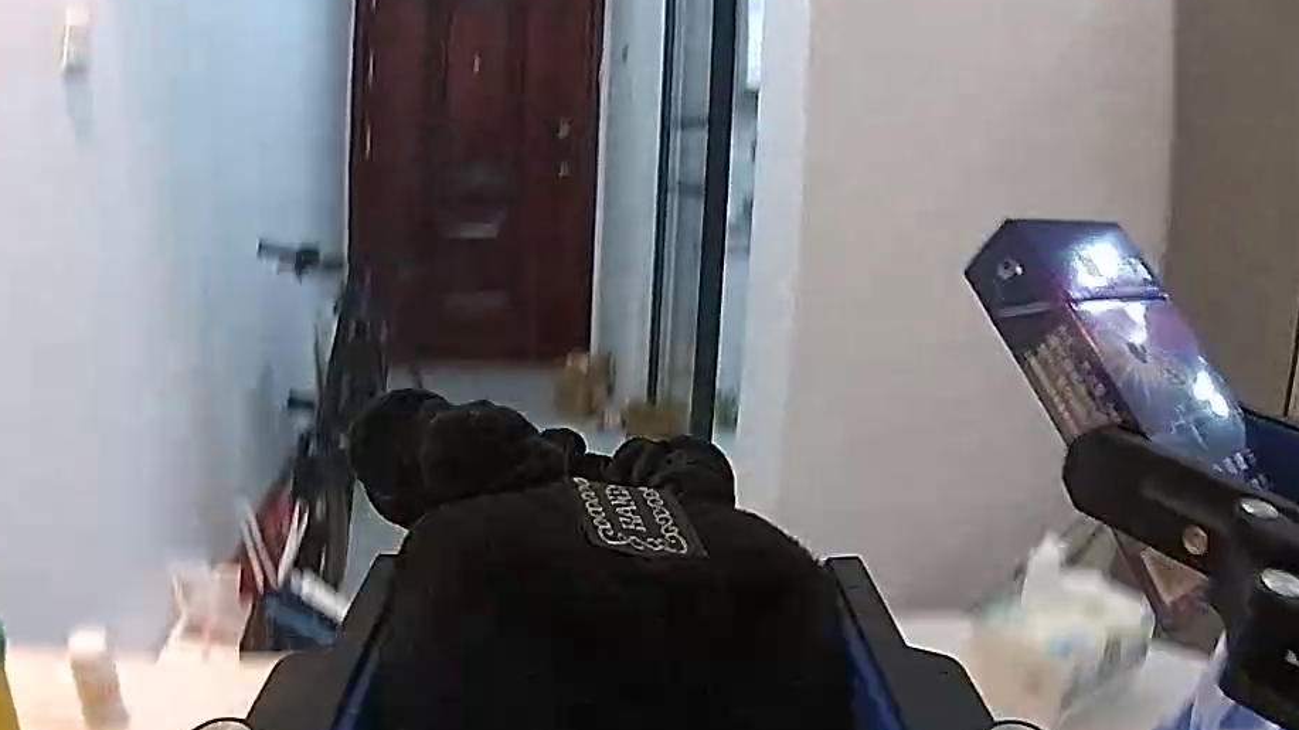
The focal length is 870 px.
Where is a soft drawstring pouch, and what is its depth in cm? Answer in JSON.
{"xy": [607, 639], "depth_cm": 9.1}
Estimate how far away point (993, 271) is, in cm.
18.1
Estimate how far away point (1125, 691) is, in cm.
55.5
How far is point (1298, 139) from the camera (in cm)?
129.8
